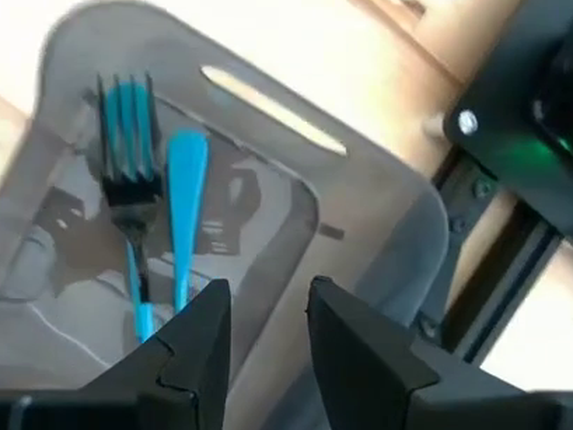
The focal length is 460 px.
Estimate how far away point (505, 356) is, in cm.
25.8
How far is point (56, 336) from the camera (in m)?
0.208
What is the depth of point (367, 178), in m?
0.230
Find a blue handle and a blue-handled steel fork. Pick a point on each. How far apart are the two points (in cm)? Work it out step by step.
Blue handle: at (188, 143), depth ≈ 20.5 cm
Blue-handled steel fork: at (129, 130), depth ≈ 18.9 cm
Gap across the image ≈ 2.3 cm
Depth gap = 20.5 − 18.9 = 1.6 cm
Total distance = √(gap across the image² + depth gap²) = √(2.3² + 1.6²) = 2.8 cm
